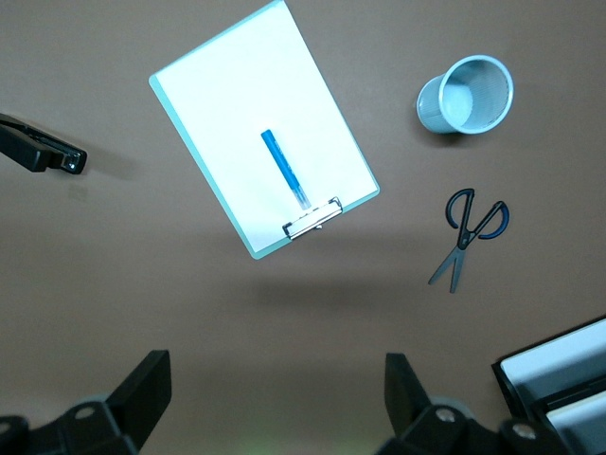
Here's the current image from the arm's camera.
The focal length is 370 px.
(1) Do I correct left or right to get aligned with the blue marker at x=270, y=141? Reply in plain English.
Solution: Relative to the end effector, the blue marker at x=270, y=141 falls on the left.
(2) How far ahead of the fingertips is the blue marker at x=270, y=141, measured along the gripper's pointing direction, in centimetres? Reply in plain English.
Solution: The gripper's remaining advance to be level with the blue marker at x=270, y=141 is 38.6 cm.
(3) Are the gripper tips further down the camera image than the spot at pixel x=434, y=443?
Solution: No.
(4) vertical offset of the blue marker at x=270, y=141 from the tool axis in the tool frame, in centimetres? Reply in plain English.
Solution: The up/down offset of the blue marker at x=270, y=141 from the tool axis, in the gripper's own frame, is 14.2 cm up.
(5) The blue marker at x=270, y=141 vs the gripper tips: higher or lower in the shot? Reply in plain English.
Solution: The blue marker at x=270, y=141 is higher in the shot.
